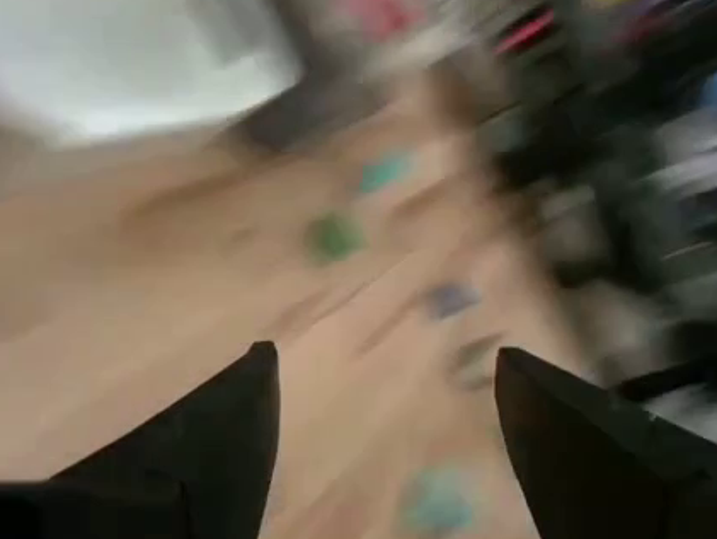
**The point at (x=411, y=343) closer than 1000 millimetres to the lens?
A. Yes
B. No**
A.

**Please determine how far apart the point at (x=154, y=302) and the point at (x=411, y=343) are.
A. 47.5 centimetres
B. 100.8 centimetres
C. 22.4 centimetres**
C.

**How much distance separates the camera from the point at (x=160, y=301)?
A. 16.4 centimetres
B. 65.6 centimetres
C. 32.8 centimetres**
C.

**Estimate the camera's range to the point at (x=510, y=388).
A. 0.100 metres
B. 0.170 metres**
A.

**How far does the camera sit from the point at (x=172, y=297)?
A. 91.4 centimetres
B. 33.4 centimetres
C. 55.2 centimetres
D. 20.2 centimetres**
B.

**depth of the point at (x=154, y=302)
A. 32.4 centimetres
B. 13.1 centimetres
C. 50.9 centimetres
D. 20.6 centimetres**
A.

